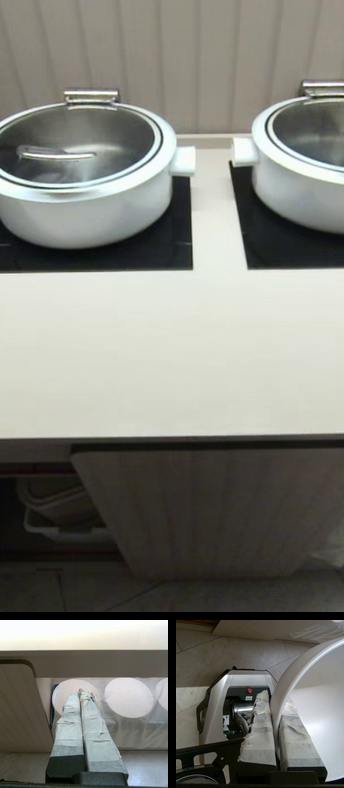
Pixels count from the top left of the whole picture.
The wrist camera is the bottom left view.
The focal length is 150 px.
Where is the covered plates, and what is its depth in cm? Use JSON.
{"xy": [128, 698], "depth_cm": 75.3}
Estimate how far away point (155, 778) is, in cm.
98.9
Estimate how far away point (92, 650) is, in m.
0.323
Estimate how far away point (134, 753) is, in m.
1.079
